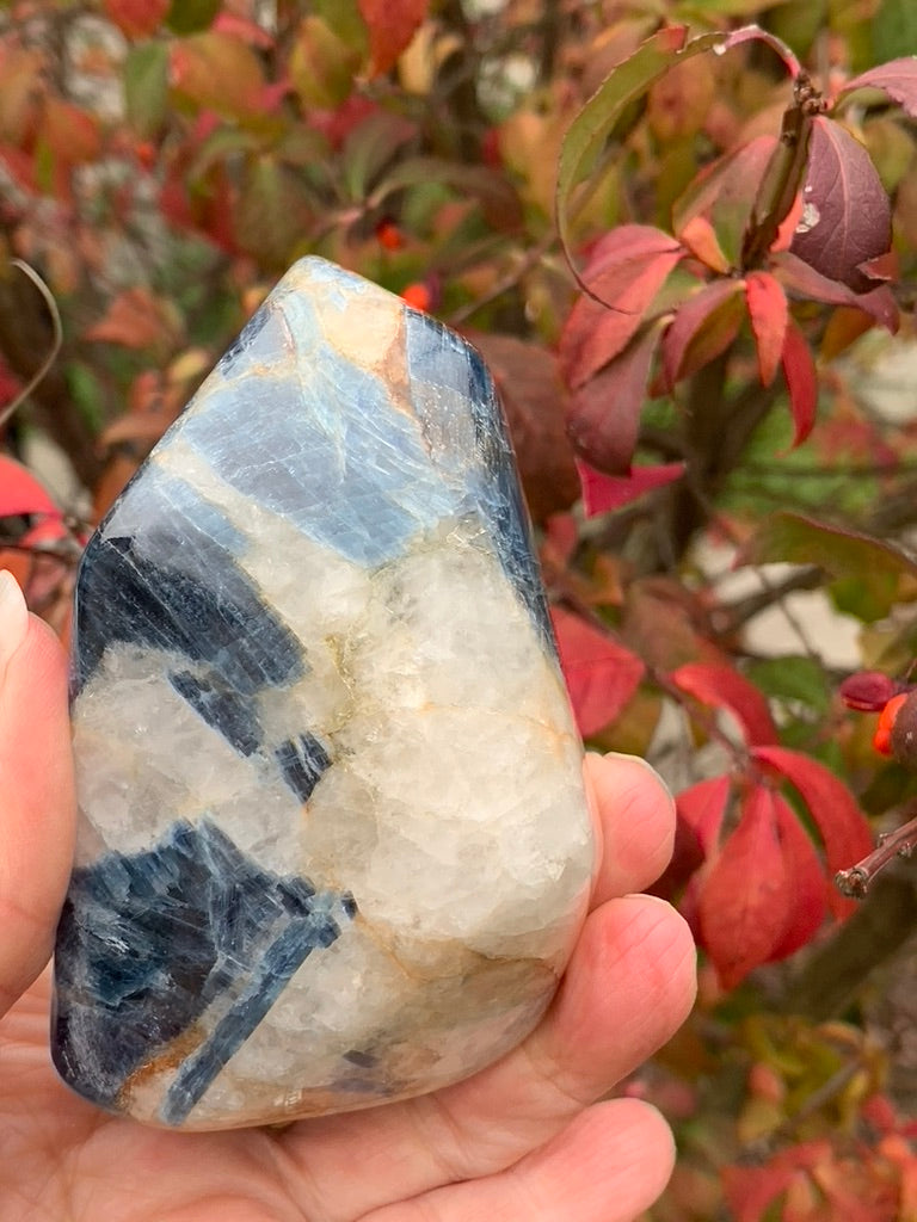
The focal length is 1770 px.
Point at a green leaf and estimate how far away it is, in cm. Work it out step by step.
Pixel: (627, 94)
Opposite edges: (557, 187), (757, 26)
Size in the image = √((757 - 557)² + (187 - 26)²) = 257 px
True size ≈ 3.0 cm
Distance = focal length × true size / size in the image = 1770 × 3.0 / 257 = 20.7 cm
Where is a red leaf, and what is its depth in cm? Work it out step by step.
Pixel: (745, 894)
Opposite edges: (730, 986), (764, 785)
Size in the image = √((764 - 730)² + (986 - 785)²) = 204 px
True size ≈ 2.6 cm
Distance = focal length × true size / size in the image = 1770 × 2.6 / 204 = 22.6 cm
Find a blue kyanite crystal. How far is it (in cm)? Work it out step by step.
Pixel: (315, 735)
Opposite edges: (272, 1121), (358, 277)
Size in the image = √((358 - 272)² + (1121 - 277)²) = 848 px
True size ≈ 9.8 cm
Distance = focal length × true size / size in the image = 1770 × 9.8 / 848 = 20.5 cm
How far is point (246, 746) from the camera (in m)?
0.203
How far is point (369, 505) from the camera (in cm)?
20.4
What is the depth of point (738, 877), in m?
0.228
